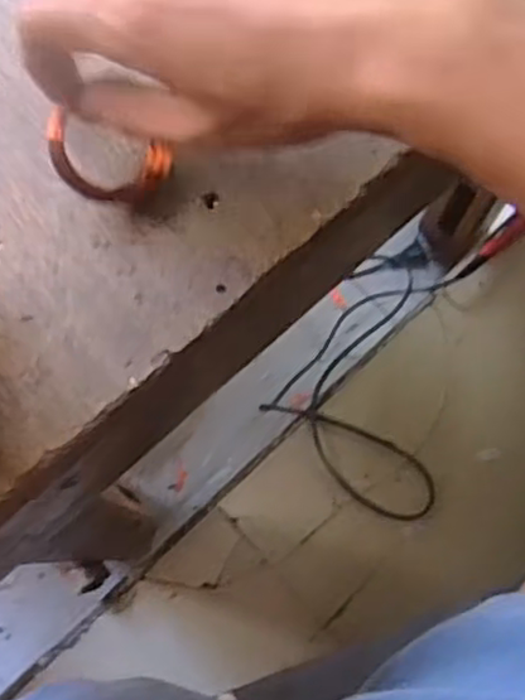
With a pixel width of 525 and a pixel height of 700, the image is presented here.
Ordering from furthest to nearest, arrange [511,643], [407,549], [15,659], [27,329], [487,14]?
[15,659], [407,549], [511,643], [27,329], [487,14]

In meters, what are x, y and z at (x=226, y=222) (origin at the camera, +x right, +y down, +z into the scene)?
(-0.015, -0.054, 0.349)

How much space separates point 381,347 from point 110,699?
48.3cm

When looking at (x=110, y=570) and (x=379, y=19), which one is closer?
(x=379, y=19)

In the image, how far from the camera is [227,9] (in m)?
0.256

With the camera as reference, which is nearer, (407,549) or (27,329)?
(27,329)

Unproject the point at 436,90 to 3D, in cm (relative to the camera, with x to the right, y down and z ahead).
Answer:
(5.1, -7.7, 24.4)

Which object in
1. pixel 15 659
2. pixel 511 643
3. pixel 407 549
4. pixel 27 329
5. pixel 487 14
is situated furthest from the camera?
pixel 15 659

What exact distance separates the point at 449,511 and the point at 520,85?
61.4cm

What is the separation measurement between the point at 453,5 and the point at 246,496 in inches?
24.34

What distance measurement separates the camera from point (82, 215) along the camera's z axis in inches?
13.67

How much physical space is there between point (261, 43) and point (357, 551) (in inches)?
24.47

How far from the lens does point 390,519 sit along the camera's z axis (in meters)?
0.805

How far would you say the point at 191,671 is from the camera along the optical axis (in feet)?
2.522

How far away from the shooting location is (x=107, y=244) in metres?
0.344

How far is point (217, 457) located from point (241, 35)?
2.508ft

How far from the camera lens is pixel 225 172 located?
35.4cm

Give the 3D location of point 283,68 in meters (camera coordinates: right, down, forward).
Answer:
(0.006, -0.087, 0.253)

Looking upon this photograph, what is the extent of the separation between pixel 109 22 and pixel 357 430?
0.603 m

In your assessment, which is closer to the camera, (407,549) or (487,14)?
(487,14)

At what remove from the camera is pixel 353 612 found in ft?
2.587

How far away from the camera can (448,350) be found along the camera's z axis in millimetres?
851

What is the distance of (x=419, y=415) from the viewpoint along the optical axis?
0.831 m
